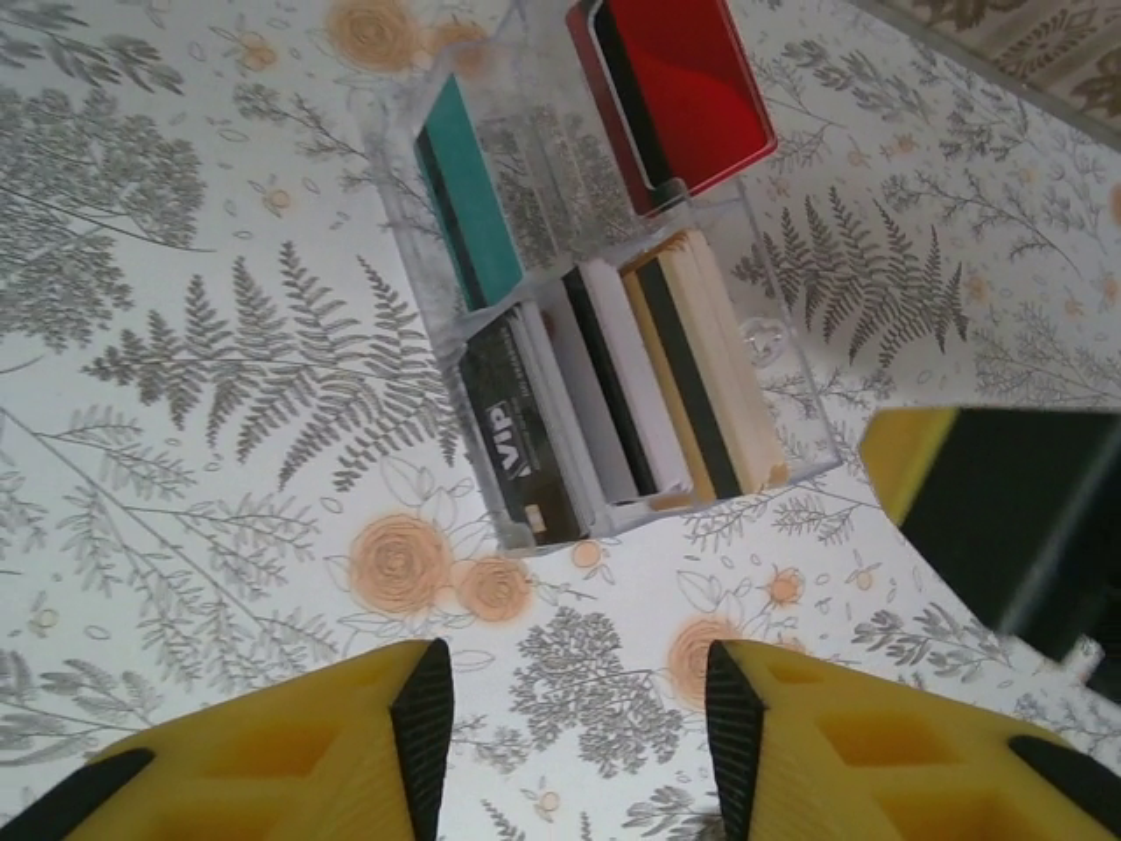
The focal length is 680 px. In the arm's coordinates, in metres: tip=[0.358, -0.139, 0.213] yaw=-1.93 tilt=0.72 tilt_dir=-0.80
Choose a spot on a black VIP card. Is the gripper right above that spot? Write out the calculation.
Black VIP card: pixel (493, 368)
Spot straight below the gripper: (407, 596)
Gap right in the image ≈ 0.025 m
Gap up in the image ≈ 0.086 m
Image right, in the arm's axes = (cos(yaw), sin(yaw)) = (cos(-1.93), sin(-1.93)) = (-0.352, -0.936)
Image up, in the arm's axes = (-sin(yaw), cos(yaw)) = (0.936, -0.352)
Move = gap right × image right + gap up × image up = 0.025 × (-0.352, -0.936) + 0.086 × (0.936, -0.352) = (0.072, -0.054) m
Goal = tip + move = (0.358, -0.139) + (0.072, -0.054) = (0.430, -0.193) m
Length of the move = √(0.072² + (-0.054)²) = 0.090 m
Lined up (within 0.02 m)? 0.090 ≥ 0.02, so no
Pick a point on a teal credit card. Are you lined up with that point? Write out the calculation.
Teal credit card: pixel (449, 156)
Spot straight below the gripper: (407, 596)
Gap right in the image ≈ 0.006 m
Gap up in the image ≈ 0.174 m
Image right, in the arm's axes = (cos(yaw), sin(yaw)) = (cos(-1.93), sin(-1.93)) = (-0.352, -0.936)
Image up, in the arm's axes = (-sin(yaw), cos(yaw)) = (0.936, -0.352)
Move = gap right × image right + gap up × image up = 0.006 × (-0.352, -0.936) + 0.174 × (0.936, -0.352) = (0.161, -0.067) m
Goal = tip + move = (0.358, -0.139) + (0.161, -0.067) = (0.519, -0.206) m
Length of the move = √(0.161² + (-0.067)²) = 0.174 m
Lined up (within 0.02 m)? 0.174 ≥ 0.02, so no
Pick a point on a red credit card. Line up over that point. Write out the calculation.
Red credit card: pixel (668, 70)
Spot straight below the gripper: (407, 596)
Gap right in the image ≈ 0.073 m
Gap up in the image ≈ 0.182 m
Image right, in the arm's axes = (cos(yaw), sin(yaw)) = (cos(-1.93), sin(-1.93)) = (-0.352, -0.936)
Image up, in the arm's axes = (-sin(yaw), cos(yaw)) = (0.936, -0.352)
Move = gap right × image right + gap up × image up = 0.073 × (-0.352, -0.936) + 0.182 × (0.936, -0.352) = (0.145, -0.132) m
Goal = tip + move = (0.358, -0.139) + (0.145, -0.132) = (0.503, -0.271) m
Length of the move = √(0.145² + (-0.132)²) = 0.196 m
Lined up to begin with (within 0.02 m)? 0.196 ≥ 0.02, so no
